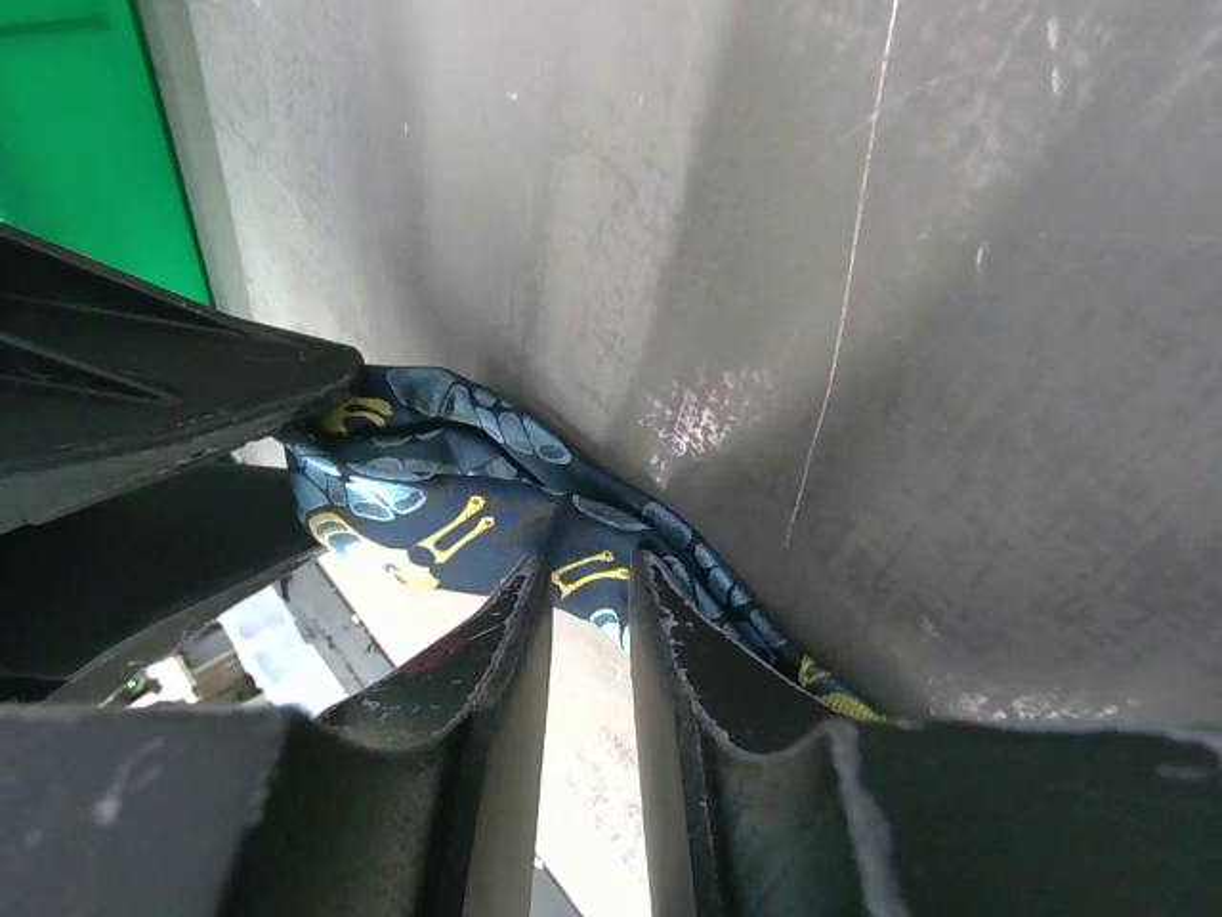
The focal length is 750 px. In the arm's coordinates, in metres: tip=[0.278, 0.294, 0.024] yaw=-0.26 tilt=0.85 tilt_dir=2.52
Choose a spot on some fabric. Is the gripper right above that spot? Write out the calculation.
Fabric: at (430, 482)
Spot straight below the gripper: (592, 566)
Gap right in the picture ≈ -0.026 m
Gap up in the picture ≈ 0.015 m
Picture right, in the arm's axes = (cos(yaw), sin(yaw)) = (cos(-0.26), sin(-0.26)) = (0.966, -0.257)
Picture up, in the arm's axes = (-sin(yaw), cos(yaw)) = (0.257, 0.966)
Move = gap right × picture right + gap up × picture up = -0.026 × (0.966, -0.257) + 0.015 × (0.257, 0.966) = (-0.021, 0.021) m
New position = tip + move = (0.278, 0.294) + (-0.021, 0.021) = (0.257, 0.315) m
Distance to move = √((-0.021)² + 0.021²) = 0.030 m
Lined up (within 0.02 m)? 0.030 ≥ 0.02, so no
